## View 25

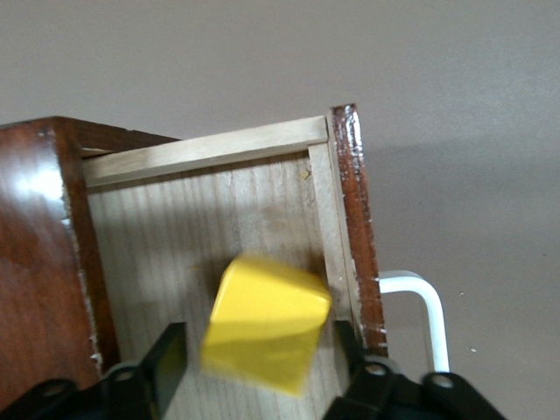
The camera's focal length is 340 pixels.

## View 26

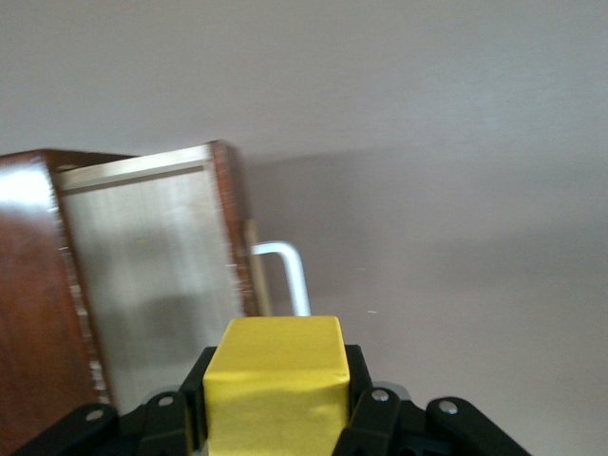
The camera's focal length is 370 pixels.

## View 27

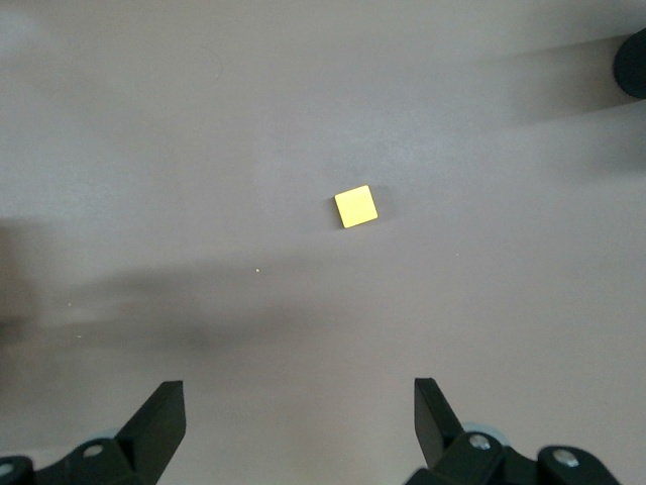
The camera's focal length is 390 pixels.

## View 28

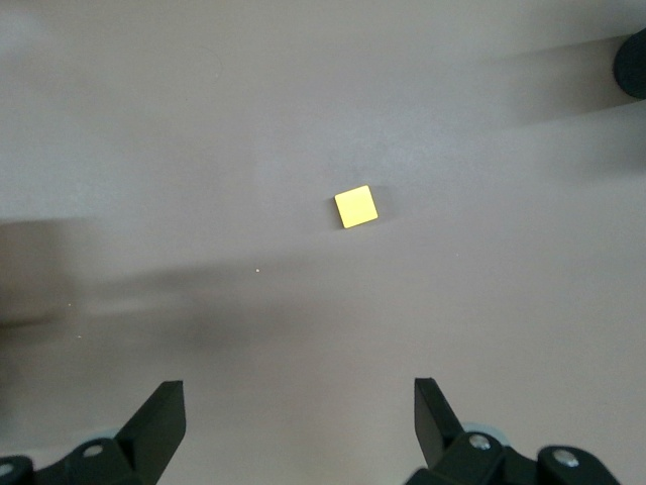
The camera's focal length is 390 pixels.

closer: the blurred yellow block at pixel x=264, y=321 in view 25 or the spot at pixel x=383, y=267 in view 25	blurred yellow block at pixel x=264, y=321 in view 25
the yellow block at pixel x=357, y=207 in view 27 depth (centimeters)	55
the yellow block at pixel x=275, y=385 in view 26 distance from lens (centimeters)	12
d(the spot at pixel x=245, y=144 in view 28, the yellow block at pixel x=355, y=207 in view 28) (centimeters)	19
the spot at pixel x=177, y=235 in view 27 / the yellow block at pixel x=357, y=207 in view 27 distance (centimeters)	28
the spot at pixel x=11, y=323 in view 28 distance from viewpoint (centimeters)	63
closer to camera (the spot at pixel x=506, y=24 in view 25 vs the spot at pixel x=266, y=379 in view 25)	spot at pixel x=266, y=379 in view 25
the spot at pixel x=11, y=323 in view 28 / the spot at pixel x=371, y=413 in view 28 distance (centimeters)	61
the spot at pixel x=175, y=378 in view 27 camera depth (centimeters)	64
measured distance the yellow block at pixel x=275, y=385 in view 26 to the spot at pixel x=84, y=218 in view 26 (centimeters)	22
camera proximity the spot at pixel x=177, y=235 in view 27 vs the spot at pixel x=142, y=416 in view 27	spot at pixel x=142, y=416 in view 27
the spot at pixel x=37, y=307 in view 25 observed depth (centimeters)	13
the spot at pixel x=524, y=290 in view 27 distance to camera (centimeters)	60
